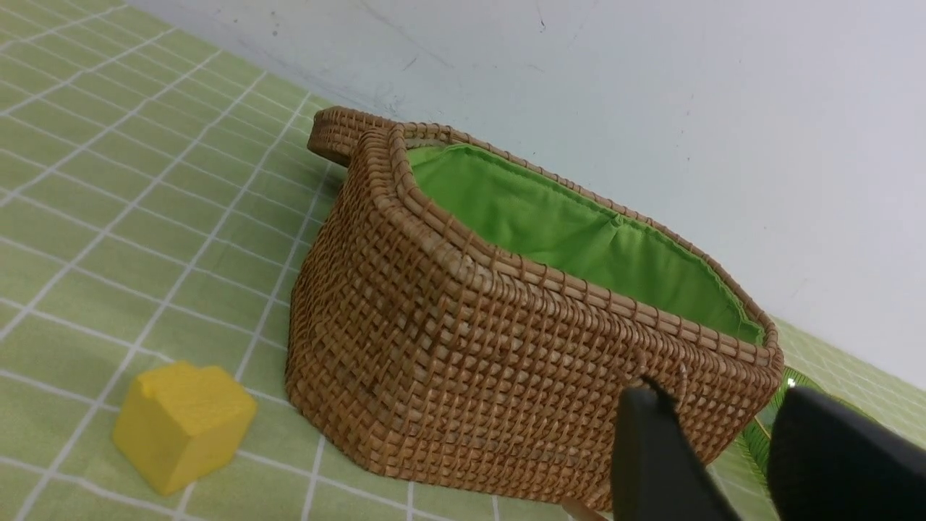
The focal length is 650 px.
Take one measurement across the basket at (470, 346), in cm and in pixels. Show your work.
Actual span ≈ 27.2 cm
Edges: (295, 280), (784, 365)
Apparent span = √((784 - 295)² + (365 - 280)²) = 496 px
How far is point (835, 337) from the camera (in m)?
0.888
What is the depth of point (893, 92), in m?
0.716
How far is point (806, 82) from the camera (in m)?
0.707
